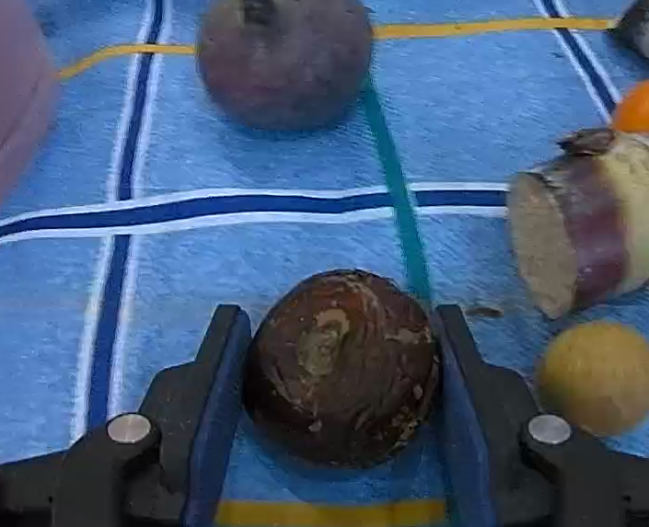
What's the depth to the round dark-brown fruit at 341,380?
Around 10.1 centimetres
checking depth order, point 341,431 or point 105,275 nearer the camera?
Point 341,431
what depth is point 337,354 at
Around 10.3 centimetres
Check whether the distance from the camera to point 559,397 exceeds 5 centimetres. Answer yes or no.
Yes
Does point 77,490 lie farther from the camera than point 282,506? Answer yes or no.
No
